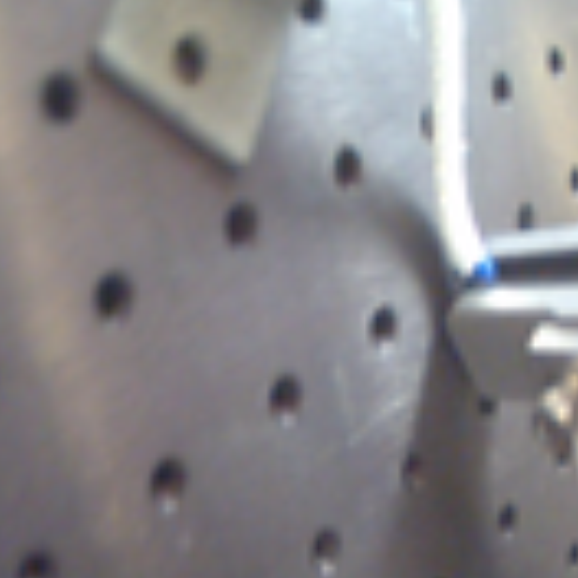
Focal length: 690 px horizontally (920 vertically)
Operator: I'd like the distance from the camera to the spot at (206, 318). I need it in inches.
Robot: 4.5 in from the camera.
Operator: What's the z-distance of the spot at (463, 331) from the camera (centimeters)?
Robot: Maybe 13.5 cm.
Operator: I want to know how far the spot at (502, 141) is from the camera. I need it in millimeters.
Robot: Around 156 mm.
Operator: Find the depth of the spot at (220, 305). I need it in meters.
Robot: 0.116 m.
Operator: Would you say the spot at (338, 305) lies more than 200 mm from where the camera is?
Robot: No.
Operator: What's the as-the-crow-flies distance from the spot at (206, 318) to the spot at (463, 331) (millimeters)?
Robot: approx 53 mm
